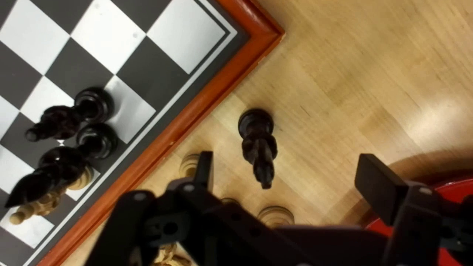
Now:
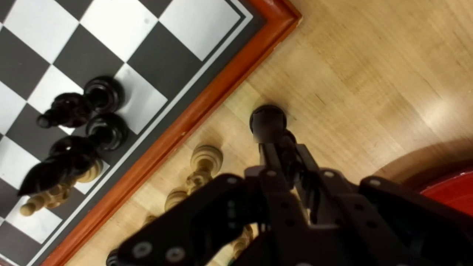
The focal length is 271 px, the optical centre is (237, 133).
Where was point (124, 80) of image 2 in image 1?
[114, 91]
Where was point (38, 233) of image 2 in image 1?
[31, 237]
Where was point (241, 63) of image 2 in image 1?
[227, 77]
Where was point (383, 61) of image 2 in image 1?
[366, 75]
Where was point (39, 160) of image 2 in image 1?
[31, 168]
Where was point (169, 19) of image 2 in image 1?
[156, 34]
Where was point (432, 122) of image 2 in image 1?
[414, 134]
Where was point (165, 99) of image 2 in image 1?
[154, 110]
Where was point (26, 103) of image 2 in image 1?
[19, 112]
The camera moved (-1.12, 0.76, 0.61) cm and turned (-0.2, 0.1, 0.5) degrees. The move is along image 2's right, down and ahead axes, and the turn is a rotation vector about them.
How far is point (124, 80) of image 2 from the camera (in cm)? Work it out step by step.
Match in image 1: (114, 91)
Lens distortion: small
Corrected for the turn = (114, 91) rotated by (0.2, -0.1, -0.5) degrees = (113, 91)
Parallax in x = 113 - 124 = -11 px
Pixels from centre = 113 - 237 = -124 px
Depth = (focal length × move right - pixels from centre × move ahead) / parallax = (271 × (-1.12) - (-124) × 0.61) / (-11) = (-303.52 - (-75.64)) / (-11) = -227.88 / (-11) = 20.7 cm
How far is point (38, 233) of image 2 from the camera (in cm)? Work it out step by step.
Match in image 1: (31, 237)
Lens distortion: small
Corrected for the turn = (31, 237) rotated by (0.2, -0.1, -0.5) degrees = (31, 238)
Parallax in x = 31 - 38 = -7 px, too small to triangulate
Depth by eye ≈ 25.2 cm
